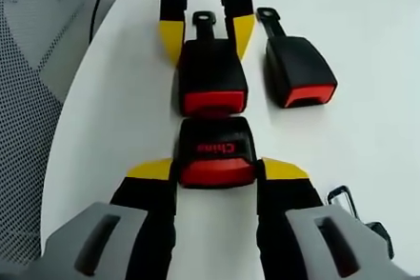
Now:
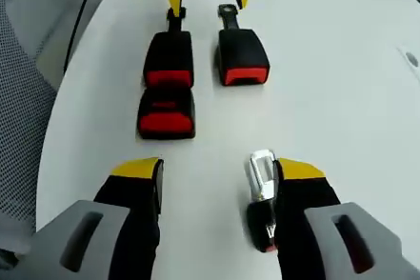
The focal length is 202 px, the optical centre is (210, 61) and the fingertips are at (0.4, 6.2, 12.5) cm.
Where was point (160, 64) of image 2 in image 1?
[198, 83]
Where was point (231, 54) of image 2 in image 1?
[291, 69]
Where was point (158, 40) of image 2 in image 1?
[189, 52]
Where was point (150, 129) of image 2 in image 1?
[203, 181]
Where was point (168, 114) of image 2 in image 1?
[226, 162]
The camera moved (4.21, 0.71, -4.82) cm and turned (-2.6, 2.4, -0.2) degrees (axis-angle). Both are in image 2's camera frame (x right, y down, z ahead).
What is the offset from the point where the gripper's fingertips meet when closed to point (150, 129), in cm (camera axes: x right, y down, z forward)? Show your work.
In image 1: (203, 181)
Lens distortion: too large to triangulate
Estimated depth ≈ 16.8 cm
Right of the camera ≈ -5.4 cm
Down from the camera ≈ 6.0 cm
From the fingertips = (right, down, depth) - fingertips = (-5.4, 6.0, 16.8) - (0.4, 6.2, 12.5) = (-5.8, -0.2, 4.3) cm
If I closed now, would that point be between the fingertips? no
